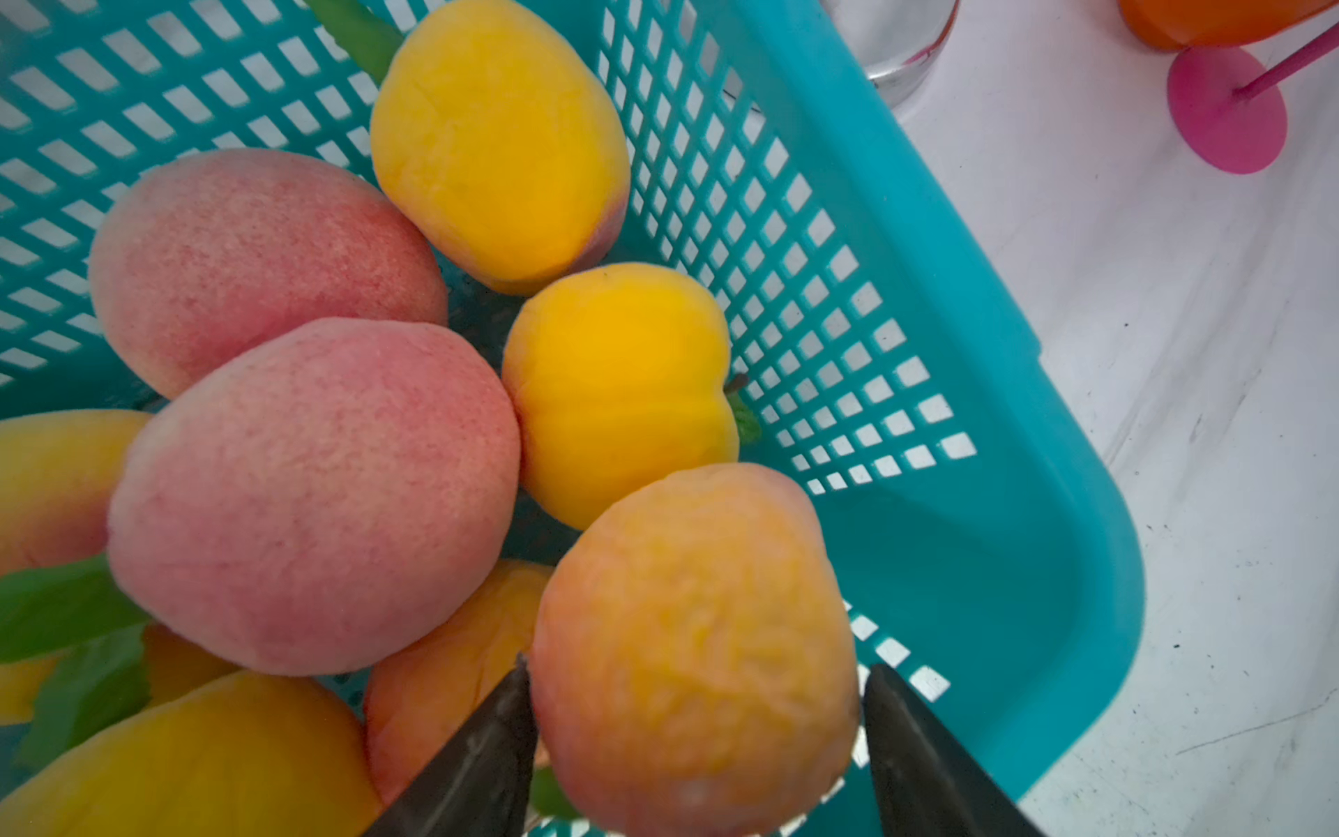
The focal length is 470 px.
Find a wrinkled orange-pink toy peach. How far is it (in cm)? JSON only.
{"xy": [692, 630], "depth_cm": 7.2}
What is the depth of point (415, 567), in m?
0.091
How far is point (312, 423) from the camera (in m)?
0.083
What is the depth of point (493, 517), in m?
0.104
